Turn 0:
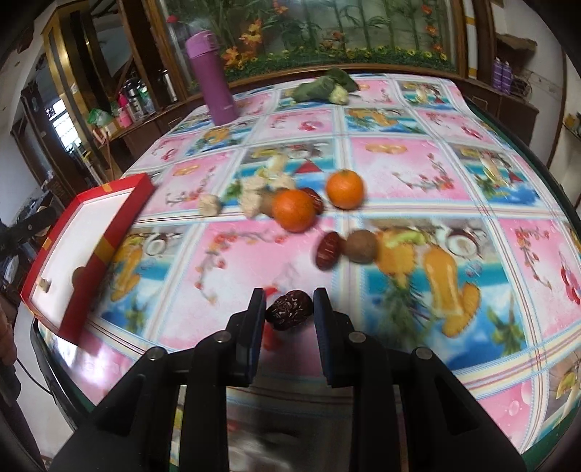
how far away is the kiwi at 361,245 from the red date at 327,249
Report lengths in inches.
0.9
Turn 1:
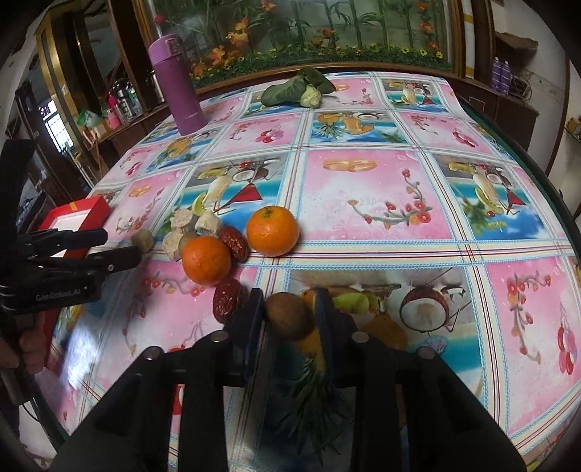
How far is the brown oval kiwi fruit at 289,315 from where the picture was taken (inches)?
4.3
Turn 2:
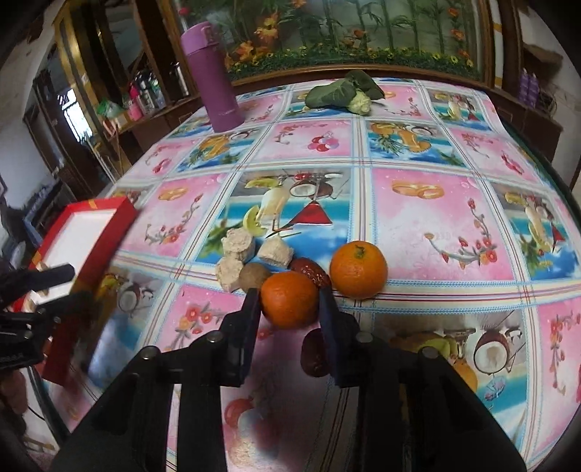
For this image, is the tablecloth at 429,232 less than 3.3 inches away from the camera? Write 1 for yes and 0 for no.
0
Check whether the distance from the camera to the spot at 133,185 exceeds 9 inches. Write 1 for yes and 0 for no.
1
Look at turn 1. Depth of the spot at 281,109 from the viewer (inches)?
14.6
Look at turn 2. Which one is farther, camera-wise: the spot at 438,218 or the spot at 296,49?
spot at 296,49
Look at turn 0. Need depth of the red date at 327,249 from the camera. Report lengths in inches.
5.8
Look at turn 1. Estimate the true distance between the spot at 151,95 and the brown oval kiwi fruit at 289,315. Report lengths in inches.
70.6
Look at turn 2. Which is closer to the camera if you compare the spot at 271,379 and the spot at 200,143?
spot at 271,379
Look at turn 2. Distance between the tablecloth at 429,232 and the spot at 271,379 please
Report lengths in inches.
6.0
